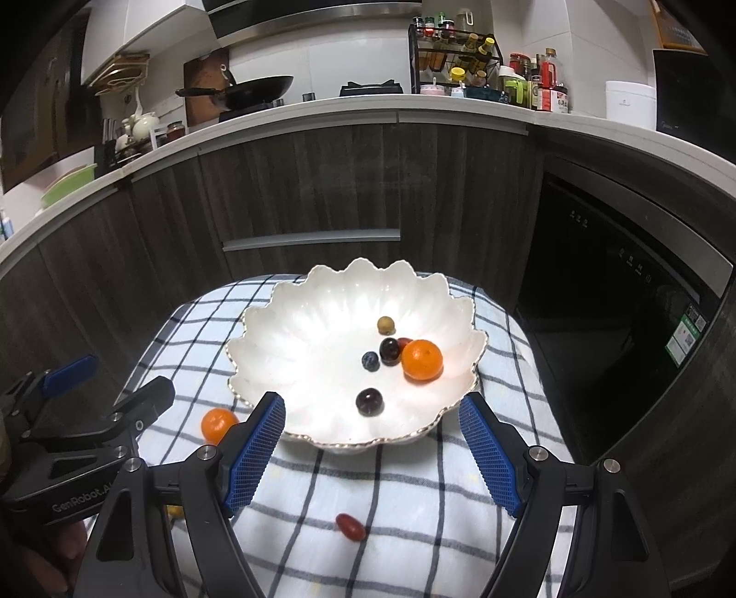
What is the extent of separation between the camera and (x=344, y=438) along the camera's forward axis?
254mm

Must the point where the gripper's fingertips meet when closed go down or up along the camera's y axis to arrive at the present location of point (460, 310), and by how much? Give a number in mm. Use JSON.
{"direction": "up", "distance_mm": 45}

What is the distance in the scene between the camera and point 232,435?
0.080 m

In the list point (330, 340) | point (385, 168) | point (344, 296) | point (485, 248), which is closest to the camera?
point (330, 340)

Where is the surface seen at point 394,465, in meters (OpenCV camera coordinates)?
(0.020, 0.140, 0.243)

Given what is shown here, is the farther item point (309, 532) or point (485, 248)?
point (485, 248)

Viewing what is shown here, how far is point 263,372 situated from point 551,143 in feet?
2.619

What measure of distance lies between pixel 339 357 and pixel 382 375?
60mm

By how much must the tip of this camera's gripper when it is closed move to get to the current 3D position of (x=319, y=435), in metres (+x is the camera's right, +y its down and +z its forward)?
(-0.053, 0.077, 0.124)

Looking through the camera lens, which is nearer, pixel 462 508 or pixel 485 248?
pixel 462 508

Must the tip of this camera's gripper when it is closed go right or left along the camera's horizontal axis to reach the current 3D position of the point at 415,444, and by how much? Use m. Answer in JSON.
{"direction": "right", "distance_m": 0.041}

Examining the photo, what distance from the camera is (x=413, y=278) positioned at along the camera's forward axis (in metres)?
0.386

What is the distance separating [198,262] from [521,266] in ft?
3.606

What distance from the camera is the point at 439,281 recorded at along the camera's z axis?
361mm

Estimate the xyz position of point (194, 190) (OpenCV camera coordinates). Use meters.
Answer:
(-0.560, -0.401, 0.696)

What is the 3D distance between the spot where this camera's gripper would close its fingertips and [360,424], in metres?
0.161

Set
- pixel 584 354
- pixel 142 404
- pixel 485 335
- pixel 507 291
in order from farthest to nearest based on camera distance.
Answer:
pixel 507 291, pixel 584 354, pixel 485 335, pixel 142 404

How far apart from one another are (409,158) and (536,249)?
439 millimetres

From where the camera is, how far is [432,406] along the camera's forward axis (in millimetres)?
266

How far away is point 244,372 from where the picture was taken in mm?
281

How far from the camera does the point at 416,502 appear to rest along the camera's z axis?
21.1cm

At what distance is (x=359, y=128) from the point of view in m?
0.601

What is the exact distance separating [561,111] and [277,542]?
1062 mm

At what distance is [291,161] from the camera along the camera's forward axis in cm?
66.0

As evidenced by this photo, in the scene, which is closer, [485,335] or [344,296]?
[485,335]

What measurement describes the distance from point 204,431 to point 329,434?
0.442 ft

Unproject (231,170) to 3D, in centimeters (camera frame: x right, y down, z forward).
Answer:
(-41.0, -42.7, 66.7)
